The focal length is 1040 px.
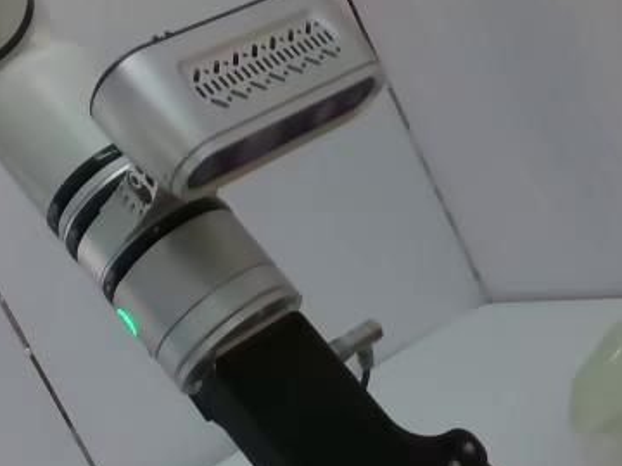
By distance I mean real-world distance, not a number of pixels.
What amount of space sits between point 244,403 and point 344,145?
2.151 feet

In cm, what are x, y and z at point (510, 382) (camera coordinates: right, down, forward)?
(14.7, 11.0, 76.5)

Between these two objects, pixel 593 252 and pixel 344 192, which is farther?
pixel 344 192

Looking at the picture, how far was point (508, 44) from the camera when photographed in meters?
0.810

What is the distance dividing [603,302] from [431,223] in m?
0.207

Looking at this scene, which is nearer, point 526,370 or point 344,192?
point 526,370

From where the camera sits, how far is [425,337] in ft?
3.273

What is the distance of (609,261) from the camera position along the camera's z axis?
32.50 inches

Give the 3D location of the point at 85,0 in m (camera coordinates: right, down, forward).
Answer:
(-0.188, -0.193, 0.890)

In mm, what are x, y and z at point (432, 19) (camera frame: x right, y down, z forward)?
(101, -176, 881)

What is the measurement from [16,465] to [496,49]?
516 millimetres

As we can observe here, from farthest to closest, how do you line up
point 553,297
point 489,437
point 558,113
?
point 553,297
point 558,113
point 489,437

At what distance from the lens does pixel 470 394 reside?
780mm

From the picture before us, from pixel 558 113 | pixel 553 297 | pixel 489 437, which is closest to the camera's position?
pixel 489 437

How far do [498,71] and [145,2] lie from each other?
11.99 inches

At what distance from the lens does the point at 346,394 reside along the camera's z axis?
33.7 cm

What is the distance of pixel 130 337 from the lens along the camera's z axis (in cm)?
90.2

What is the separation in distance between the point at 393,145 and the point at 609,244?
0.249 m

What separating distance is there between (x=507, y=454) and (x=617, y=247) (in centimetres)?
24.1

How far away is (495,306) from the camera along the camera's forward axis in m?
0.996

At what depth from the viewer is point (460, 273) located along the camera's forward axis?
1.013 metres

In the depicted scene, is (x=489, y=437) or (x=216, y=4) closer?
(x=489, y=437)

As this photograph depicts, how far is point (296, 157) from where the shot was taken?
3.136 ft
